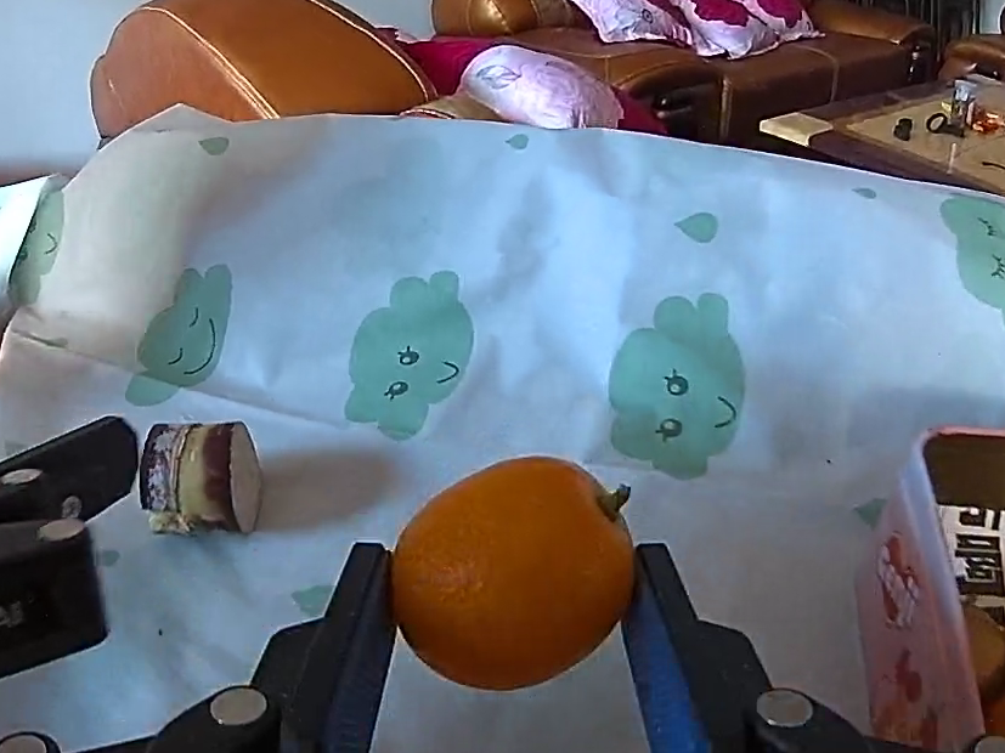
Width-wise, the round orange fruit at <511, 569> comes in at 3.6cm.
